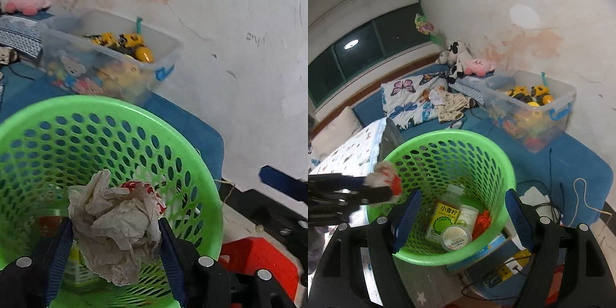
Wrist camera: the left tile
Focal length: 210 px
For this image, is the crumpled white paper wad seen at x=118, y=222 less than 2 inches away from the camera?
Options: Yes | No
No
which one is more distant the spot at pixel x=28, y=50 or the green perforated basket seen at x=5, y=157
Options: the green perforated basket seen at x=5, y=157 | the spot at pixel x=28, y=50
the spot at pixel x=28, y=50
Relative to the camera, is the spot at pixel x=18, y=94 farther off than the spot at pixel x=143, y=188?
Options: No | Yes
Yes
